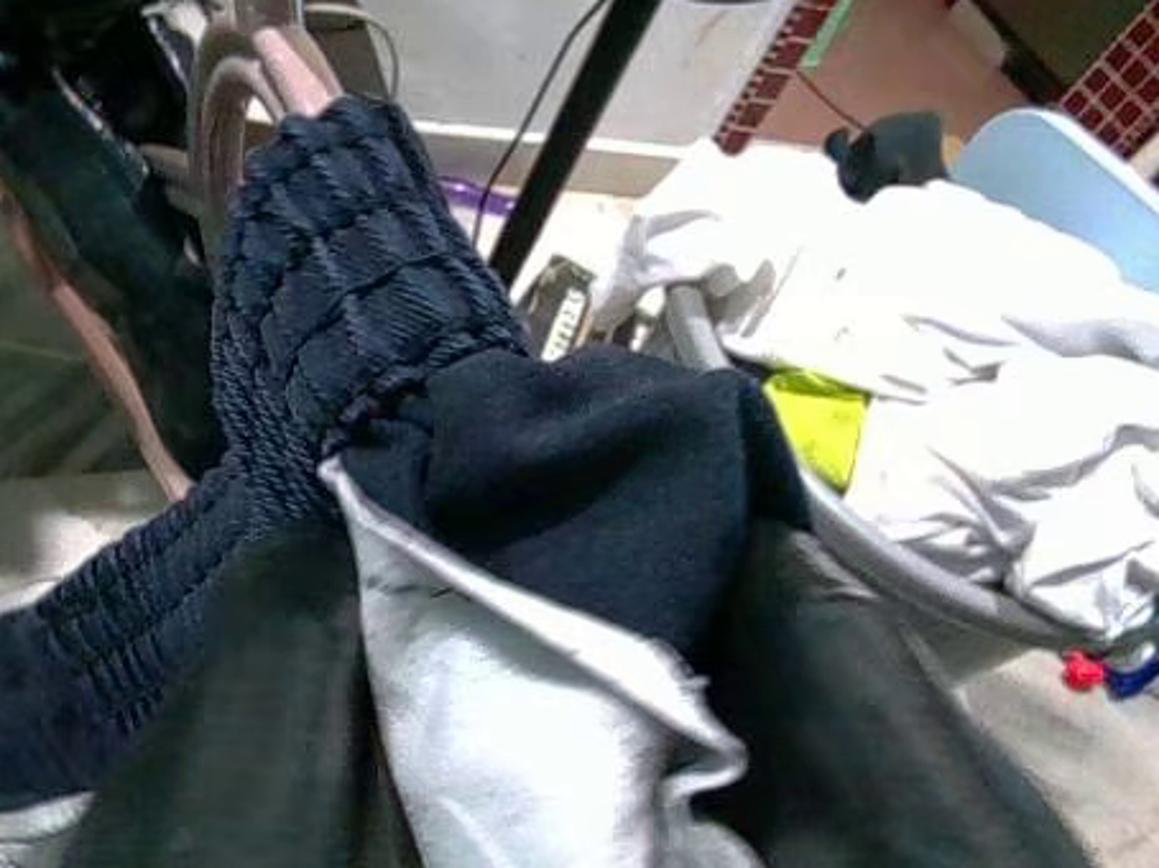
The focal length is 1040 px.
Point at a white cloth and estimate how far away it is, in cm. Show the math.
Pixel: (555, 744)
Edges: (410, 817), (739, 743)
Span in the image = sqrt((739 - 410)^2 + (817 - 743)^2) = 337 px
Real span ≈ 2.2 cm
Depth = focal length * real span / span in the image = 1040 * 2.2 / 337 = 6.8 cm
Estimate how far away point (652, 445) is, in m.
0.076
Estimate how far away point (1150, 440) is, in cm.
49.3
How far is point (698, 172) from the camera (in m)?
0.552
